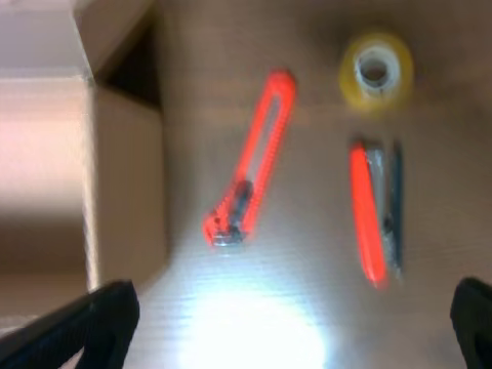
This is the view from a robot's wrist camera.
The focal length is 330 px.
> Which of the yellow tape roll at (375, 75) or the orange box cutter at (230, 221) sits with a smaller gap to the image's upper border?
The yellow tape roll.
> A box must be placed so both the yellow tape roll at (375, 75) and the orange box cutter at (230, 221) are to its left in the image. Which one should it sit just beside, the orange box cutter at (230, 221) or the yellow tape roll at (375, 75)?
The yellow tape roll.
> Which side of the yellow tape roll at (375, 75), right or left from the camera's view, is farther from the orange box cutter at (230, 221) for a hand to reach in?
Right.
